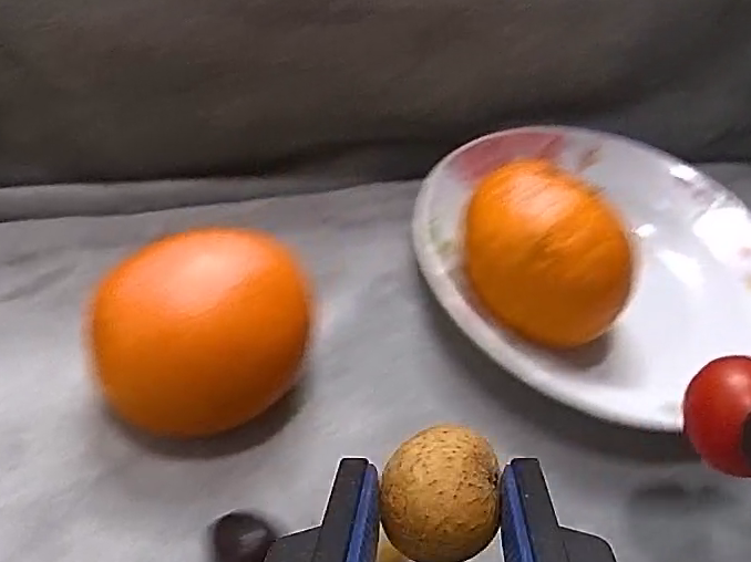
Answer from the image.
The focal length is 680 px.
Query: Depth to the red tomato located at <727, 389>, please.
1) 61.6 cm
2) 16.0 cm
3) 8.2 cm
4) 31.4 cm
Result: 2
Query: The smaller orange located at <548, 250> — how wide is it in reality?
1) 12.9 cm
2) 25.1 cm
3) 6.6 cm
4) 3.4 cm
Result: 3
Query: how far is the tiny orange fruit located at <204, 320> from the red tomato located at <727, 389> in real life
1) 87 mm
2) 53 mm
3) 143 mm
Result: 3
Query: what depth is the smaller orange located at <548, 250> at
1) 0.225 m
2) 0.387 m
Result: 1
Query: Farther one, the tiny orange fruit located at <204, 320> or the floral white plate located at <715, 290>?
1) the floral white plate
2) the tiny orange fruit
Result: 1
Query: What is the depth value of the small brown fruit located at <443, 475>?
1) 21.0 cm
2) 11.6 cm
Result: 2
